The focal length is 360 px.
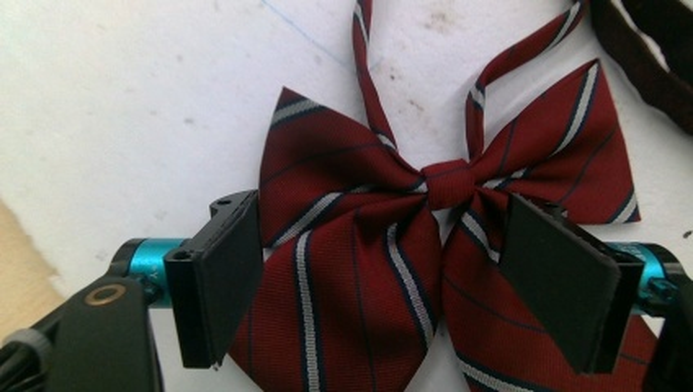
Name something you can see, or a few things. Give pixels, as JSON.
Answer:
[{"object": "striped bow tie", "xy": [352, 245]}]

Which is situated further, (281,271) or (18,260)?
(18,260)

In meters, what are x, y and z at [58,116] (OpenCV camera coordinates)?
(-0.125, -0.034, 0.153)

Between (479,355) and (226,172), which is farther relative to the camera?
(226,172)

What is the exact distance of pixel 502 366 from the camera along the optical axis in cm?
9.9

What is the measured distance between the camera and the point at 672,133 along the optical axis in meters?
0.131

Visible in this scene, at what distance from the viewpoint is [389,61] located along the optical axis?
0.147 metres

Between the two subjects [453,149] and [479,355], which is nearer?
[479,355]

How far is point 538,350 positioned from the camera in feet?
0.325

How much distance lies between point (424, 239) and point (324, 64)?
0.085m

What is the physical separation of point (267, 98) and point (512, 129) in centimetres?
9.4

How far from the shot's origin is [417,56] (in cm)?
14.7

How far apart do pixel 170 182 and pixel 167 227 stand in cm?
1.8

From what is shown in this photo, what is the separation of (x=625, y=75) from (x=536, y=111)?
0.057 m

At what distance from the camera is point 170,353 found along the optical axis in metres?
0.122

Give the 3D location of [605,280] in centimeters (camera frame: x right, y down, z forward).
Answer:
(4.4, 1.4, 6.0)

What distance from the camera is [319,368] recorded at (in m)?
0.115

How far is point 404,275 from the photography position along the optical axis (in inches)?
4.29
